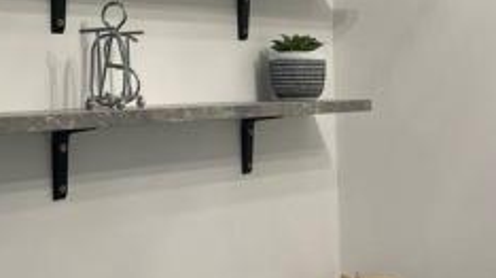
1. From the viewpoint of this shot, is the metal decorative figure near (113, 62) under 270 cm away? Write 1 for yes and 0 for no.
1
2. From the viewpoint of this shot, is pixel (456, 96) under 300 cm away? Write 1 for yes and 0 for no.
1
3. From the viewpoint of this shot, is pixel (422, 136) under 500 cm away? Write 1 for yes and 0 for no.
1
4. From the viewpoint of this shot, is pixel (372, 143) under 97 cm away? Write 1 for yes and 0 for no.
0
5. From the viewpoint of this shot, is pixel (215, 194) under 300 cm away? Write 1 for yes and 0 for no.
1
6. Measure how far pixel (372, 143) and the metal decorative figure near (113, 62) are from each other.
approximately 27.5 in
